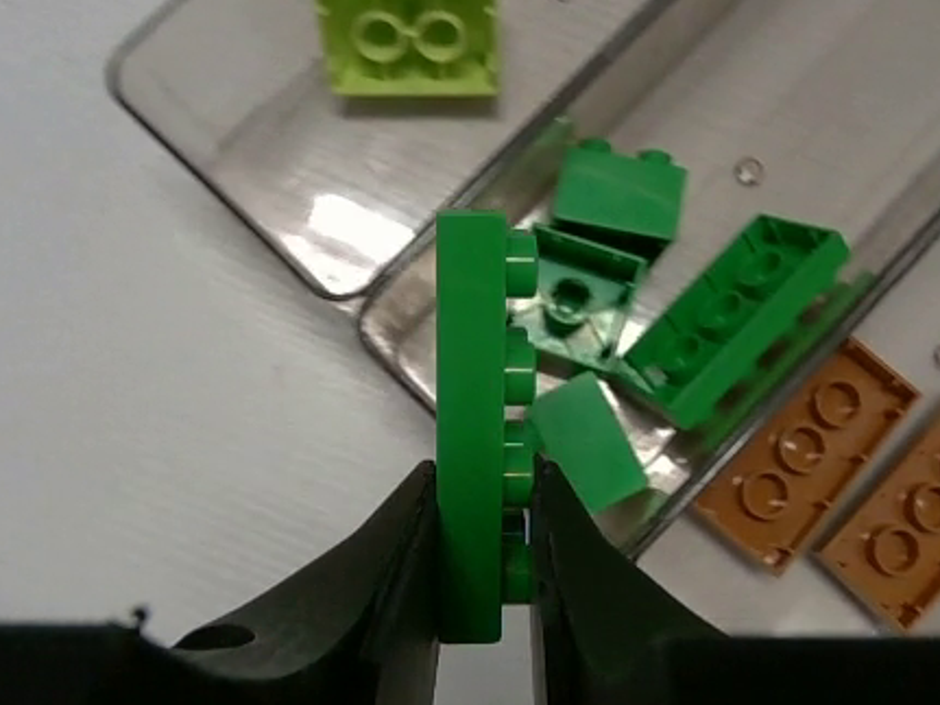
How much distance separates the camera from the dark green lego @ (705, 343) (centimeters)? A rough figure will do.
~22 centimeters
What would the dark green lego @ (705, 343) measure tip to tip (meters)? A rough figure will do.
~0.06 meters
